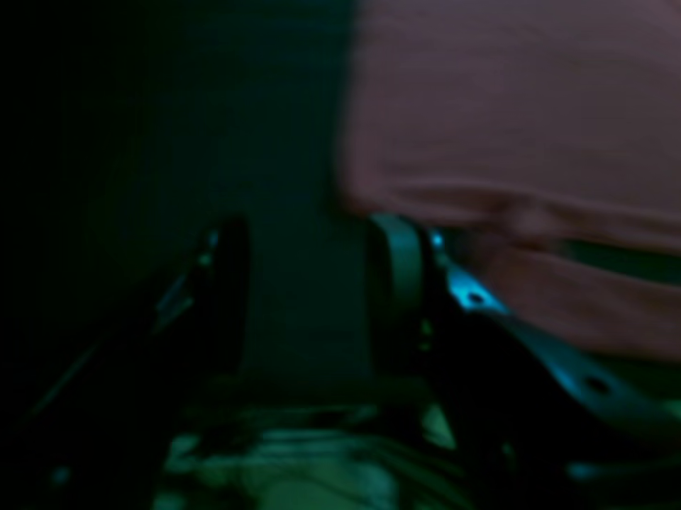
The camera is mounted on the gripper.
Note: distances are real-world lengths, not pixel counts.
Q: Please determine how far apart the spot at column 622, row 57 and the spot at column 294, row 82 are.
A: 248 millimetres
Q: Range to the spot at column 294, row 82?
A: I'd estimate 242 millimetres.
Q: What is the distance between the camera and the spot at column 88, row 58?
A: Estimated at 225 millimetres.
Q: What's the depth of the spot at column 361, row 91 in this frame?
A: Depth: 248 millimetres.
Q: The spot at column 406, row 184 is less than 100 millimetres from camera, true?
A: No
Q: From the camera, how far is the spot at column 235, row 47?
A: 242 millimetres, roughly.
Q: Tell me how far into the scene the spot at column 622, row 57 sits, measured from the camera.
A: That's 298 millimetres.
